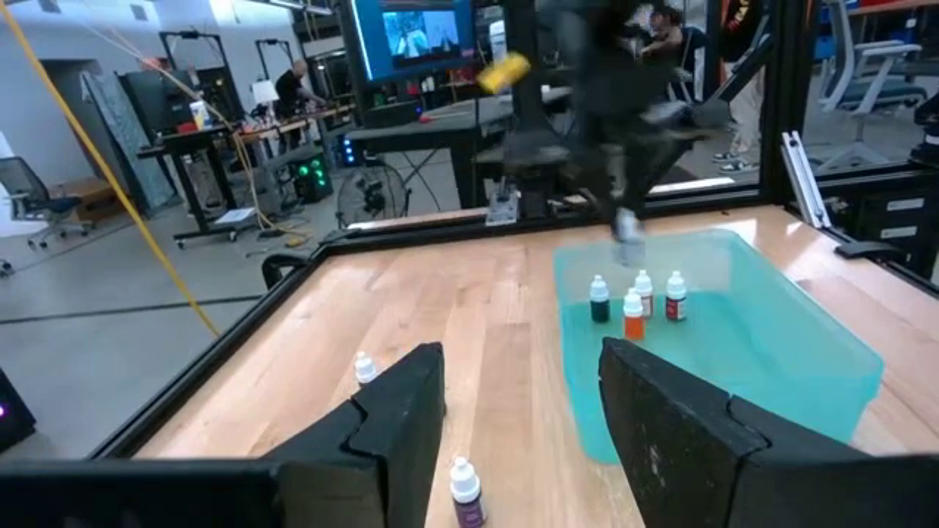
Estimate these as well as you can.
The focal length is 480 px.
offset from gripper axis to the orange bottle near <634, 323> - Right 13.8 centimetres, down 14.2 centimetres.
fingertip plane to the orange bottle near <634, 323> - 30.0 centimetres.
